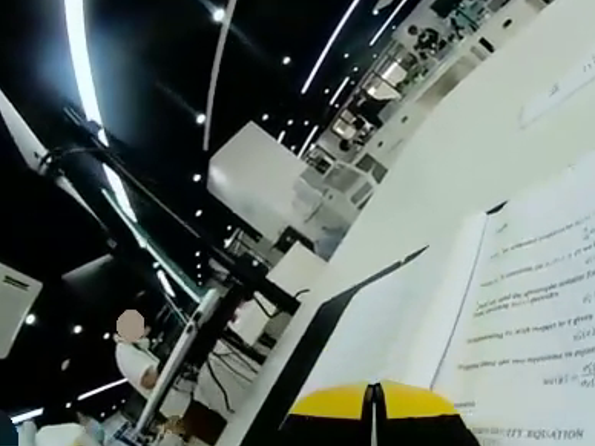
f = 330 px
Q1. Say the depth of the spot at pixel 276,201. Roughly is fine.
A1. about 4.46 m

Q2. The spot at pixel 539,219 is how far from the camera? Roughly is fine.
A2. about 0.11 m

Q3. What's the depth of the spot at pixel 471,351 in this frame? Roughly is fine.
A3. about 0.10 m

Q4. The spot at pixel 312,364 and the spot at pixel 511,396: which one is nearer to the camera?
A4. the spot at pixel 511,396

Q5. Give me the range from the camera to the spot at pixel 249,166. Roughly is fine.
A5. about 4.69 m

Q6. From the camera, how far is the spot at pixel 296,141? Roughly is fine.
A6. about 5.67 m

